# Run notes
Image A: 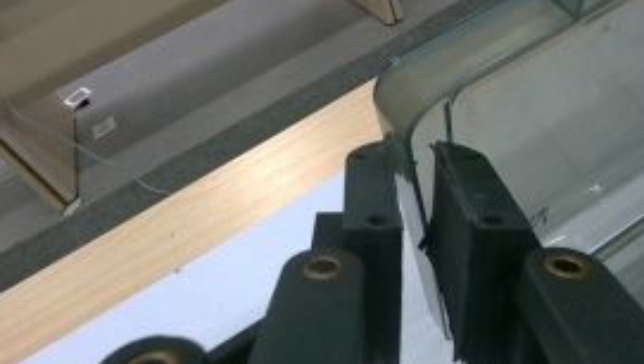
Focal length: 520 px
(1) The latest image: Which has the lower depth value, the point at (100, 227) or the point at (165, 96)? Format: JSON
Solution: {"result": "point at (100, 227)"}
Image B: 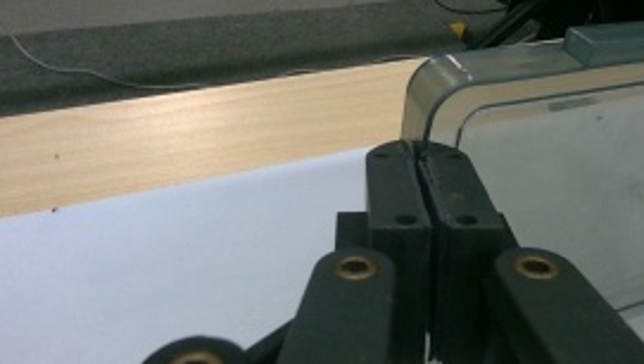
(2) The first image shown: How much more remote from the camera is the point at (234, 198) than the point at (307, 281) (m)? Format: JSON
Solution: {"result_m": 0.30}
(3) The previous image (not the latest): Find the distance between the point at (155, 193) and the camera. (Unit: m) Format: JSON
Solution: {"result_m": 1.51}
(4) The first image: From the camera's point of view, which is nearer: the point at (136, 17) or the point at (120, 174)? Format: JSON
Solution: {"result": "point at (136, 17)"}
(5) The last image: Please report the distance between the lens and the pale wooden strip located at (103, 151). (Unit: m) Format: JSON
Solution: {"result_m": 0.32}
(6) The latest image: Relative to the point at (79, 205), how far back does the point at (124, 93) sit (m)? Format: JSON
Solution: {"result_m": 1.01}
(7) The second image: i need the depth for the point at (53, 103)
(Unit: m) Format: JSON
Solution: {"result_m": 1.25}
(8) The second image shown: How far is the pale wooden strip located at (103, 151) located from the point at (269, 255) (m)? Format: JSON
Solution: {"result_m": 0.14}
